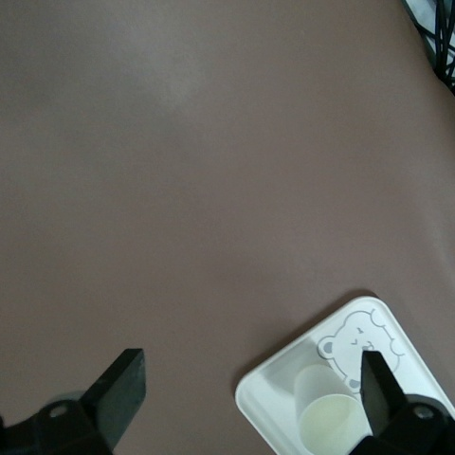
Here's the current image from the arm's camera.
sideways offset of the tray located at x=273, y=413 from fingertips: Right: 0.007 m
depth of the tray located at x=273, y=413: 0.461 m
EE vertical move in image to aim at the tray located at x=273, y=413: Down
